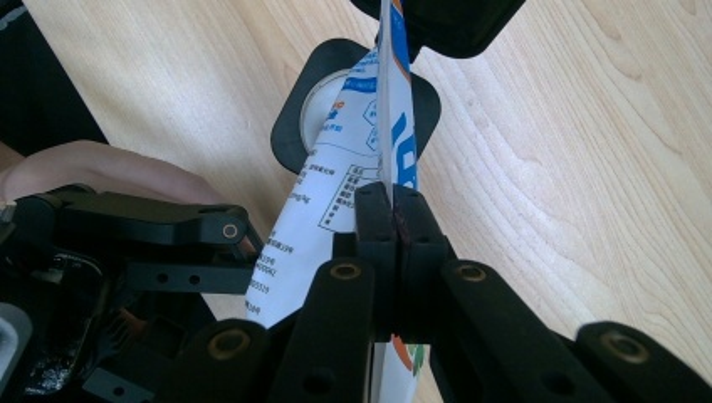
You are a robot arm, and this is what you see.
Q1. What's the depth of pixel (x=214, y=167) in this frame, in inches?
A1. approximately 10.5 inches

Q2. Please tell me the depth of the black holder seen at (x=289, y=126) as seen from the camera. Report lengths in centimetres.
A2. approximately 18.3 centimetres

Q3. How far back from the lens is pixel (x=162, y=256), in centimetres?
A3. approximately 12.4 centimetres

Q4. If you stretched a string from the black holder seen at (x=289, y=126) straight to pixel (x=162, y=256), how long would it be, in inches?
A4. approximately 3.5 inches

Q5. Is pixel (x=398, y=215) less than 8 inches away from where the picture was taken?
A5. yes

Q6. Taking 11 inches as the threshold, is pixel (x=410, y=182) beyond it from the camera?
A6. no

